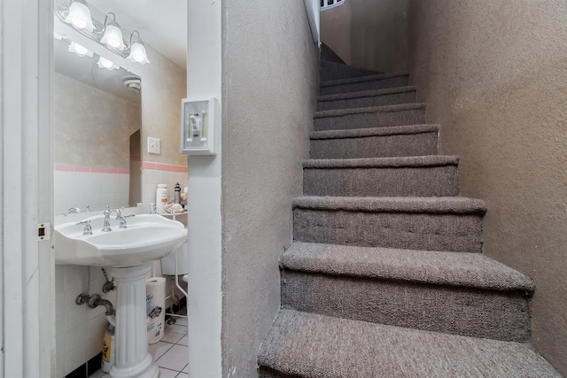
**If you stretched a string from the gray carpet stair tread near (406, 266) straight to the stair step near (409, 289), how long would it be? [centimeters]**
7.4

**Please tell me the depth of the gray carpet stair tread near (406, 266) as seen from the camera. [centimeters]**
87.7

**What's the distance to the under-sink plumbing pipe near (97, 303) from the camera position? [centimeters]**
136.2

